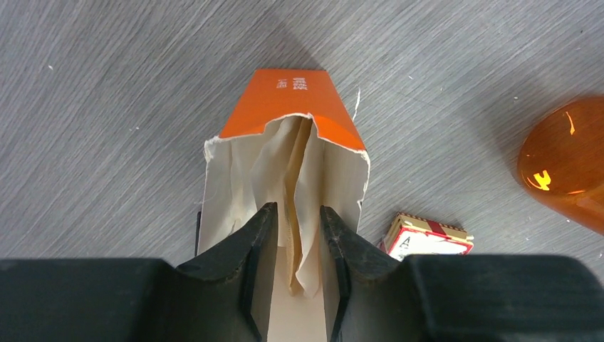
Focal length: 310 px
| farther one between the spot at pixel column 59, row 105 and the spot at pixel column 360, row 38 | the spot at pixel column 59, row 105 |
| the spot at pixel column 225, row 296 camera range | 1.9 inches |
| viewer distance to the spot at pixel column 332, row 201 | 5.7 inches |
